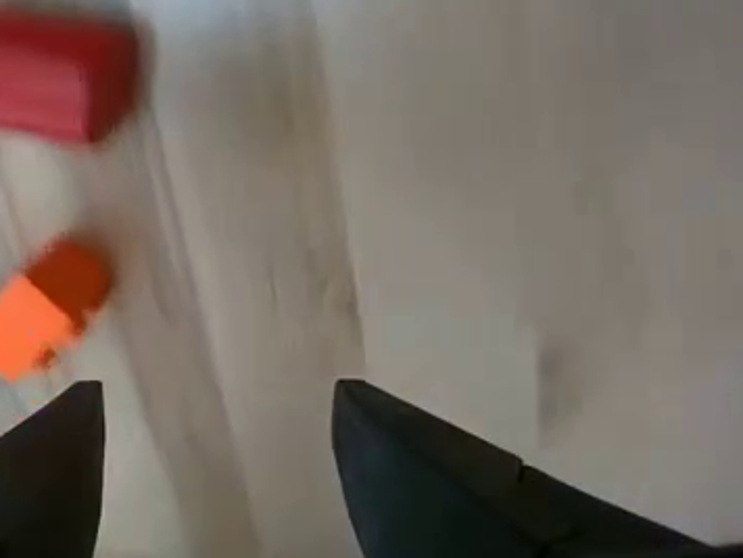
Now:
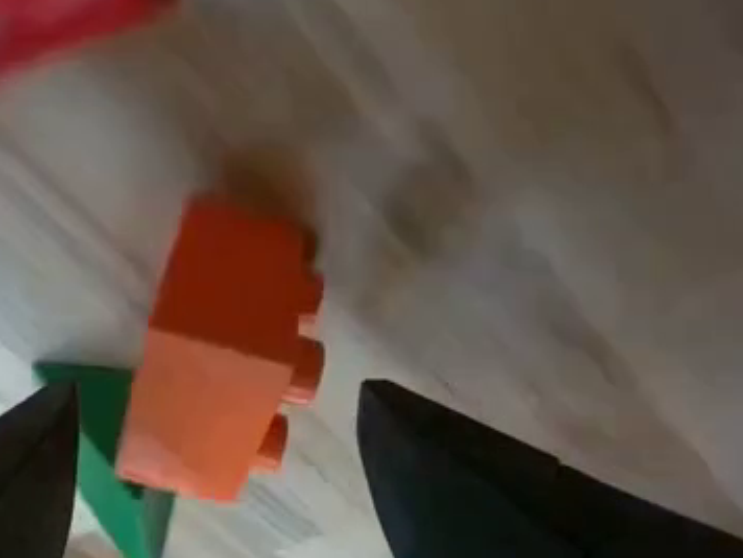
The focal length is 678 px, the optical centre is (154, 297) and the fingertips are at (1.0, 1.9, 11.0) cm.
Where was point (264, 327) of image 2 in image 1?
[67, 300]
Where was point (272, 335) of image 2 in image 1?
[73, 308]
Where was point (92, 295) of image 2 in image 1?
out of view
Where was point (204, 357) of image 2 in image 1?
[39, 300]
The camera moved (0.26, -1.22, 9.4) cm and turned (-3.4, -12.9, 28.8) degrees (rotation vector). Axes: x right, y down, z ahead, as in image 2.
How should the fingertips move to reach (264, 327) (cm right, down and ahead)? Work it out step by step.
Match in image 1: (67, 300)
Lens distortion: small
Without the rotation = (67, 300) rotated by (3.4, 12.9, -28.8) degrees = (216, 265)
Shift in y = 265 − 327 = -62 px
Pixels from centre = 265 − 297 = -32 px
Depth = (focal length × move down − pixels from centre × move ahead) / shift = (678 × (-1.22) − (-32) × 9.4) / (-62) = (-827.16 − (-300.8)) / (-62) = -526.36 / (-62) = 8.5 cm
Right of the camera = (x − centre x) × depth / focal length = (264 − 154) × 8.5 / 678 = 1.4 cm
Down from the camera = (y − centre y) × depth / focal length = (327 − 297) × 8.5 / 678 = 0.4 cm
From the fingertips = (right, down, depth) − fingertips = (1.4, 0.4, 8.5) − (1.0, 1.9, 11.0) = (0.4, -1.5, -2.5) cm
Is that point where the fingertips would close? no
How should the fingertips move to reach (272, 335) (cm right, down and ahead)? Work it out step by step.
Match in image 1: (73, 308)
Lens distortion: small
Without the rotation = (73, 308) rotated by (3.4, 12.9, -28.8) degrees = (225, 269)
Shift in y = 269 − 335 = -66 px
Pixels from centre = 269 − 297 = -28 px
Depth = (focal length × move down − pixels from centre × move ahead) / shift = (678 × (-1.22) − (-28) × 9.4) / (-66) = (-827.16 − (-263.2)) / (-66) = -563.96 / (-66) = 8.5 cm
Right of the camera = (x − centre x) × depth / focal length = (272 − 154) × 8.5 / 678 = 1.5 cm
Down from the camera = (y − centre y) × depth / focal length = (335 − 297) × 8.5 / 678 = 0.5 cm
From the fingertips = (right, down, depth) − fingertips = (1.5, 0.5, 8.5) − (1.0, 1.9, 11.0) = (0.5, -1.4, -2.5) cm
Is that point where the fingertips would close? no
